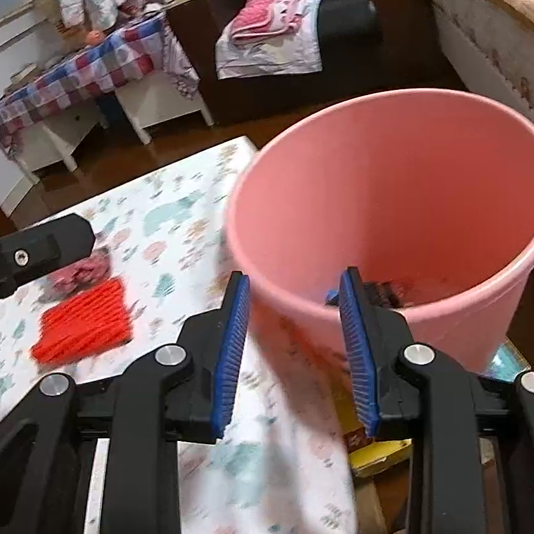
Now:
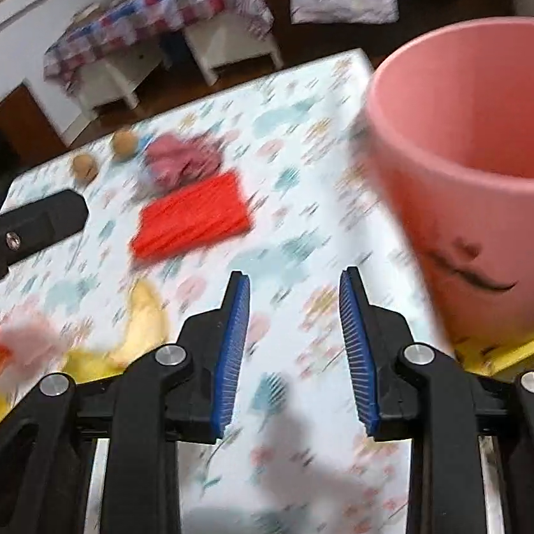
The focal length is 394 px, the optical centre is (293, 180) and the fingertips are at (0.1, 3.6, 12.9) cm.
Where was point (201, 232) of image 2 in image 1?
[89, 341]
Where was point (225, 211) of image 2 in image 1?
[109, 321]
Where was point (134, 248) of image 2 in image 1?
[36, 353]
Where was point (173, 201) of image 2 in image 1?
[69, 305]
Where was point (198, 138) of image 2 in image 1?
[96, 236]
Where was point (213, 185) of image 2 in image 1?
[101, 291]
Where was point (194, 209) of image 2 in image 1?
[85, 316]
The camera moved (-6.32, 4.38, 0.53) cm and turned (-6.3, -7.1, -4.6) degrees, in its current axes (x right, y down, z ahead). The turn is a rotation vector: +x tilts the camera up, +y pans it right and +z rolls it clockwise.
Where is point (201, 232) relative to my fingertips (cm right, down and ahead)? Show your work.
In image 1: (89, 341)
Lens distortion: too large to triangulate
Depth ≈ 26.8 cm
Right of the camera ≈ -6.4 cm
Down from the camera ≈ 3.6 cm
From the fingertips = (right, down, depth) − fingertips = (-6.4, 3.6, 26.8) − (0.1, 3.6, 12.9) = (-6.5, 0.0, 13.9) cm
Between the fingers? no
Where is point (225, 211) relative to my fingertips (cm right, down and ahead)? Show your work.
In image 1: (109, 321)
Lens distortion: too large to triangulate
Depth ≈ 27.4 cm
Right of the camera = (x − centre x) × depth ÷ focal length = (225 − 293) × 27.4 ÷ 394 = -4.7 cm
Down from the camera = (y − centre y) × depth ÷ focal length = (211 − 180) × 27.4 ÷ 394 = 2.2 cm
From the fingertips = (right, down, depth) − fingertips = (-4.7, 2.2, 27.4) − (0.1, 3.6, 12.9) = (-4.8, -1.4, 14.5) cm
Between the fingers? no
